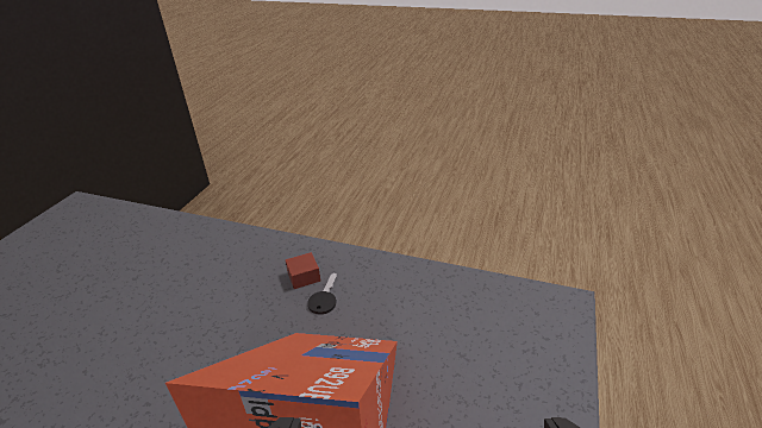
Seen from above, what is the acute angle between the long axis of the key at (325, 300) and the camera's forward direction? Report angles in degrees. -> 3°
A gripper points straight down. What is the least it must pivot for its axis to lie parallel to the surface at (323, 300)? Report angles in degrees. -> 89°
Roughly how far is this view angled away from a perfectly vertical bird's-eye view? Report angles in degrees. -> 54°
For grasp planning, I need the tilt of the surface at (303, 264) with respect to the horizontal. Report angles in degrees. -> 0°
